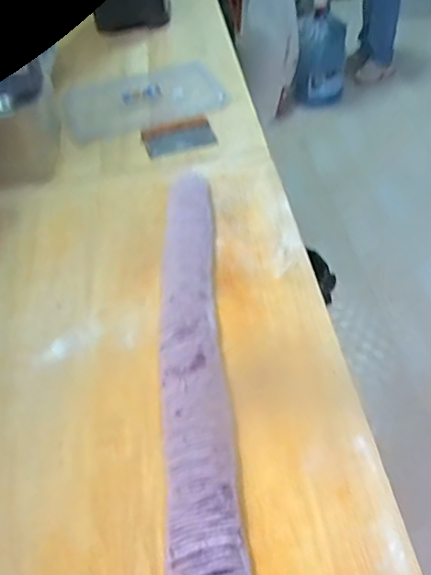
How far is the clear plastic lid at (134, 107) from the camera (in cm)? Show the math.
Opposite edges: (63, 118), (220, 83)
Real size ≈ 38.7 cm
Size in pixels = √((220 - 63)² + (118 - 83)²) = 161 px
Focal length ≈ 520 px
Distance = focal length · real size / size in pixels = 520 · 38.7 / 161 = 125.0 cm
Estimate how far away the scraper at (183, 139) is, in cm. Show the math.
Opposite edges: (143, 144), (211, 128)
Real size ≈ 15.4 cm
Size in pixels = √((211 - 143)² + (144 - 128)²) = 70 px
Distance = focal length · real size / size in pixels = 520 · 15.4 / 70 = 114.4 cm
